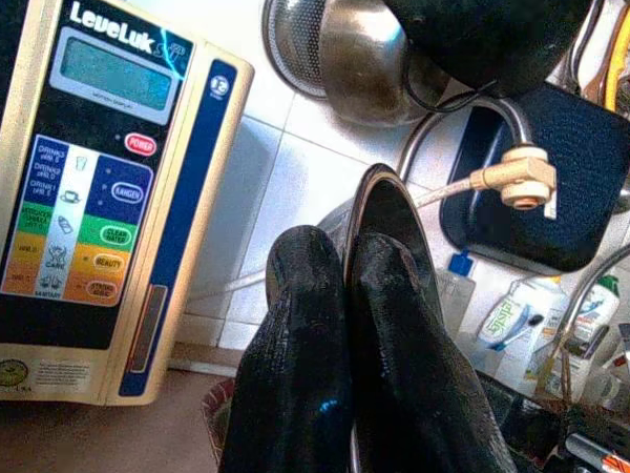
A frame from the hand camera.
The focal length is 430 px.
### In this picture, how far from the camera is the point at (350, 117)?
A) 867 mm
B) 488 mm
B

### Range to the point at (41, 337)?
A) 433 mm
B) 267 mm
B

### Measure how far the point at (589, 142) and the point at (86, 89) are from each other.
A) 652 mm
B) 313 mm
A

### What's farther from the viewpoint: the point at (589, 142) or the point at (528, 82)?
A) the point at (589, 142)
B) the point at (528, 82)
A

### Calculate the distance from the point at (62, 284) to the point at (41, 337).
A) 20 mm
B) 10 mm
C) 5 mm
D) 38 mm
D

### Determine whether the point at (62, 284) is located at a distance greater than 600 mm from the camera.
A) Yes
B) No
B

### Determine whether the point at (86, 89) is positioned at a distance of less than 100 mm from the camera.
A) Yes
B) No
B

